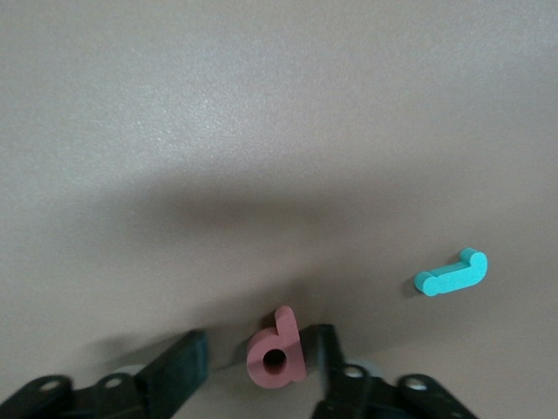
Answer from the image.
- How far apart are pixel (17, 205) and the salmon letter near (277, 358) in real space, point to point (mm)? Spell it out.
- one hundred twenty-five millimetres
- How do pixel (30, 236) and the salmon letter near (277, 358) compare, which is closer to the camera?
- pixel (30, 236)
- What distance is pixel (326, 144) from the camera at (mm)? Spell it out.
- one hundred forty-four millimetres
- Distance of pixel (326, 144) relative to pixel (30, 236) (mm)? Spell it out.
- one hundred twenty-five millimetres
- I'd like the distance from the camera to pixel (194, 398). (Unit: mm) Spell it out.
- one hundred fifty-one millimetres
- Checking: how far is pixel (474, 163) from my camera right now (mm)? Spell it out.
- one hundred fifty-five millimetres
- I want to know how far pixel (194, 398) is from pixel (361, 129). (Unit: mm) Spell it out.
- one hundred forty millimetres
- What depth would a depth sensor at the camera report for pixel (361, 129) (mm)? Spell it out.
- one hundred forty-five millimetres
